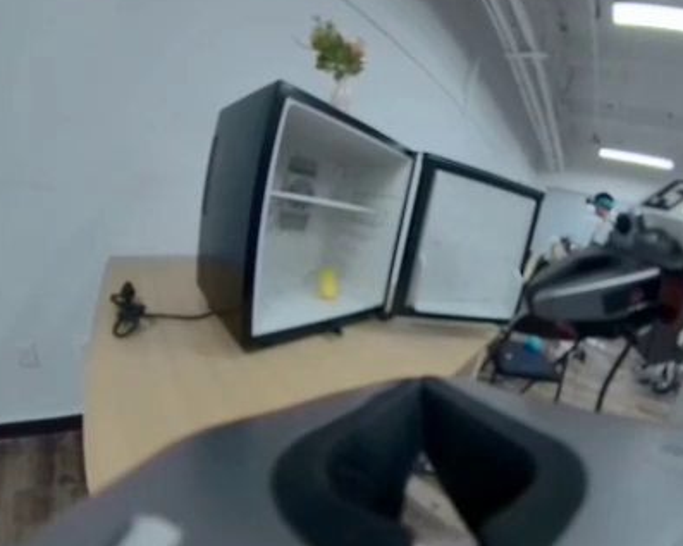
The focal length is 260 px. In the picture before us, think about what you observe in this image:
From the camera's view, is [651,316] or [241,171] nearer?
[651,316]

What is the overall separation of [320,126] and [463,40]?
2.40 metres

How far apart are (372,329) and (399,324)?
9.3cm

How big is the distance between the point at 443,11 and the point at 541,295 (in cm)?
254.6

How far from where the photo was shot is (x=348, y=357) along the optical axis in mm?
530

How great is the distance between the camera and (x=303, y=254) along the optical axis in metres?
0.74

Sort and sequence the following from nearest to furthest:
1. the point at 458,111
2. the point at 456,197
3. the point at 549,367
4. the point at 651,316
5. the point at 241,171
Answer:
the point at 651,316 → the point at 241,171 → the point at 456,197 → the point at 549,367 → the point at 458,111

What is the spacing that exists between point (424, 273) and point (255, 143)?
49.1 cm

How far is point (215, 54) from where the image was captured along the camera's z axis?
788mm

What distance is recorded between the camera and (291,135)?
56.1cm

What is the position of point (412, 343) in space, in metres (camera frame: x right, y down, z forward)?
(0.166, 0.176, 0.613)

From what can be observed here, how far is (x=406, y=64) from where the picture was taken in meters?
1.38

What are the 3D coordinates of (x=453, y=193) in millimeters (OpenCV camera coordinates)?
(281, -205, 602)

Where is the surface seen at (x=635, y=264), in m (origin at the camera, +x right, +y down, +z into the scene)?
(0.226, -0.001, 0.120)

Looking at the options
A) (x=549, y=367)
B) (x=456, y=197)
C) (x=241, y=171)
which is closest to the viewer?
(x=241, y=171)

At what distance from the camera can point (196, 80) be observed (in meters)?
0.80

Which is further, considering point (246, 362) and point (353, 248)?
point (353, 248)

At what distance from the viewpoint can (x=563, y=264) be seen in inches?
6.72

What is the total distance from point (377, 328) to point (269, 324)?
0.28m

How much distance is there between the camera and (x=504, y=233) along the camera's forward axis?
632mm

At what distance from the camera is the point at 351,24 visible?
1.08 metres

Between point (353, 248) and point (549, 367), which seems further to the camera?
point (549, 367)

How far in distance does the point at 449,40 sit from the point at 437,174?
6.639ft
